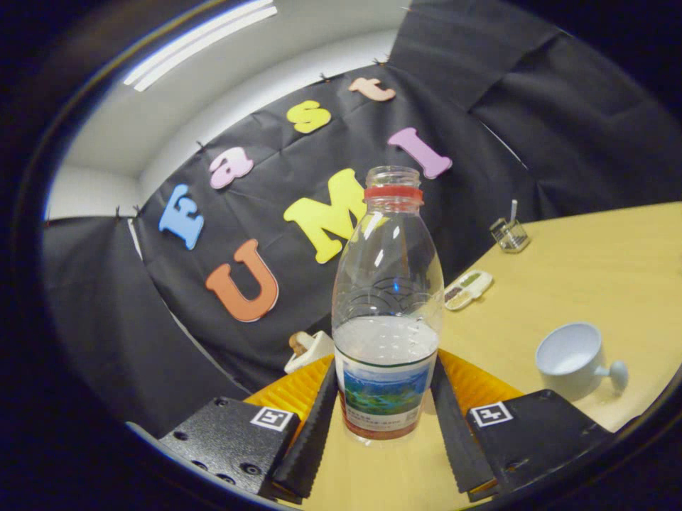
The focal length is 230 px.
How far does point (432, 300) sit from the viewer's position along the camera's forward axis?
0.098 metres

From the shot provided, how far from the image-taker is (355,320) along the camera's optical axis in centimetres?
10.0

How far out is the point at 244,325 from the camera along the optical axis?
34.26 inches

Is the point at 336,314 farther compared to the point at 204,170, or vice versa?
the point at 204,170

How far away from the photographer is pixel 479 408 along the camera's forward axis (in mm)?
57

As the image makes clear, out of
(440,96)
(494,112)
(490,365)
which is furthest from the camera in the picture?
(440,96)

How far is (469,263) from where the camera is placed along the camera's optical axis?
83.3 centimetres

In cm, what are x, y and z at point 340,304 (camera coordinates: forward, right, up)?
(10.7, -0.1, -2.6)

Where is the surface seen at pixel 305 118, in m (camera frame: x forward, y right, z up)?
(0.970, -0.211, 0.786)

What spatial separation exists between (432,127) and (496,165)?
378mm

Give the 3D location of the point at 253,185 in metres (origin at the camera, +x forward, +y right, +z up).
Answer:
(0.944, -0.396, 0.352)

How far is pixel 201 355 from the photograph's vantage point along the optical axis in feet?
2.524

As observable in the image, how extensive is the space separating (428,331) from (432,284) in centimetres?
2.6

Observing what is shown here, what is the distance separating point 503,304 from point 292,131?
45.57 inches

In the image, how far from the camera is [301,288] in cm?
86.3

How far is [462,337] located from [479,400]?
43.7 centimetres

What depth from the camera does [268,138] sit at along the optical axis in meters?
0.976

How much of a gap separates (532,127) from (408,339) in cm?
126.8

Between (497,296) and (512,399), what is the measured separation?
0.523m

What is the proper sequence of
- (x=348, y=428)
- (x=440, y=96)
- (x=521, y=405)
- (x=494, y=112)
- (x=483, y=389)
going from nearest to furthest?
(x=521, y=405)
(x=483, y=389)
(x=348, y=428)
(x=494, y=112)
(x=440, y=96)

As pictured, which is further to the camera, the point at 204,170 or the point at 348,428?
the point at 204,170

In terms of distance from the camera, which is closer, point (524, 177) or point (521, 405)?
point (521, 405)

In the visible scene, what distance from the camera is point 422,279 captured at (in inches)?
3.82
